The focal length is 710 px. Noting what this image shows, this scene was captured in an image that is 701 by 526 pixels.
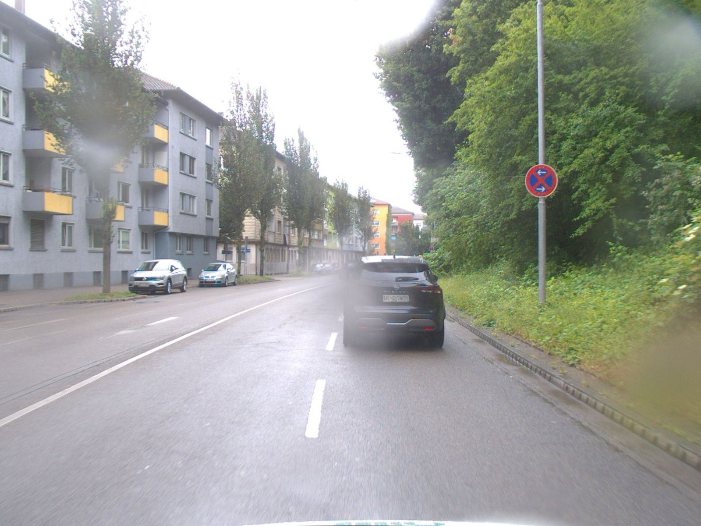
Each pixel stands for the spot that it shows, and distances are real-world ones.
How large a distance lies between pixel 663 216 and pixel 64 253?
30.0 m

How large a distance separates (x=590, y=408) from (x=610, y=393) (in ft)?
1.18

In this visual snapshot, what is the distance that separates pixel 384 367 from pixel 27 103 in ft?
101

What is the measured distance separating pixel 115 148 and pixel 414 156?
73.6ft

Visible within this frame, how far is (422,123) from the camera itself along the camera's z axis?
43645 mm

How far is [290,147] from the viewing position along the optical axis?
73910 millimetres

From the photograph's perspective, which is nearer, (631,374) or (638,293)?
(631,374)

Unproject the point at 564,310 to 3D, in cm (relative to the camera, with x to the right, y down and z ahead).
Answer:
(368, 79, 1220)

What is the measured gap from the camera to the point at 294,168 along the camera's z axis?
244ft

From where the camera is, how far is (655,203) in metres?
18.6

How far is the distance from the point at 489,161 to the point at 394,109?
24.5 meters

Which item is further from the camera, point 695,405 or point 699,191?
point 699,191

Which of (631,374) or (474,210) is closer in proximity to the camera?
(631,374)

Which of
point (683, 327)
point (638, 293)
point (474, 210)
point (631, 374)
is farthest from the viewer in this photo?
point (474, 210)

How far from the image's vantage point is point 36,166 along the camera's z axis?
116 ft

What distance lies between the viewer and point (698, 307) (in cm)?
898

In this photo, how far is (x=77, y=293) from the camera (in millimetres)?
32521

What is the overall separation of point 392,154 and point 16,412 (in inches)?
1871

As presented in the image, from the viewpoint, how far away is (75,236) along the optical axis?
3767 cm

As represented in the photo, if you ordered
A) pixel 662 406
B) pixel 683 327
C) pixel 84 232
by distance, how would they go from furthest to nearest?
pixel 84 232 > pixel 683 327 > pixel 662 406

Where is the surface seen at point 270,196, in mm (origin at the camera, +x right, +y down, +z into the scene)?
(-6454, -5111, 56936)

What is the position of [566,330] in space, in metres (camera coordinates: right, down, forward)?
(3.23, 0.96, 10.55)

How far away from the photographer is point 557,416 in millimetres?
7181
